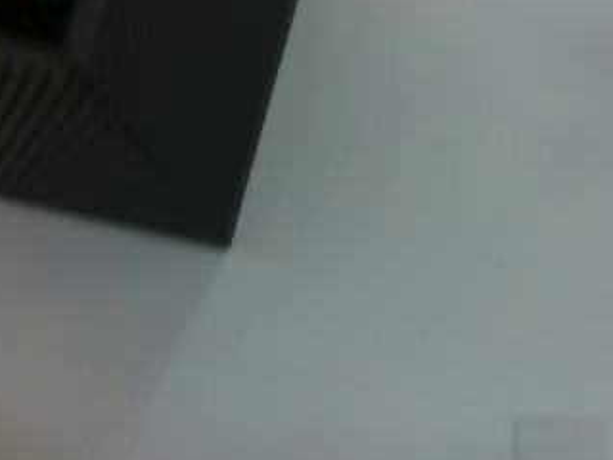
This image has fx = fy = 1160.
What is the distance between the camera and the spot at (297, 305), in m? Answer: 0.251 m or so.
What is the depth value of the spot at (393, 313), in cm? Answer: It's 24.7 cm away.
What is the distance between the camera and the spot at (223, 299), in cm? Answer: The depth is 25.3 cm.
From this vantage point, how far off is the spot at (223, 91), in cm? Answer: Roughly 22.7 cm.
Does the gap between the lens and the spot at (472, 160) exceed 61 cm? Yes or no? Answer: no
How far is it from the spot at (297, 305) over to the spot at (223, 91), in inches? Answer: 2.0 in
